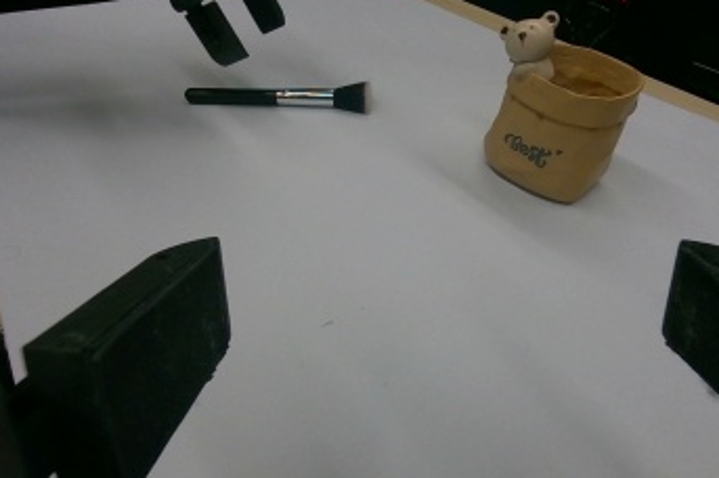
Next: the makeup brush located at (x=346, y=97) or the tiny bear located at (x=529, y=36), which is closer to the camera? -> tiny bear
Width of the tan pot located at (x=550, y=141) greater than 4 centimeters? Answer yes or no. -> Yes.
Any idea how far the makeup brush located at (x=346, y=97) is from the tiny bear located at (x=529, y=36)? Answer in cm. -> 16.2
Say the depth of the tan pot located at (x=550, y=141). Answer in cm. -> 27.3
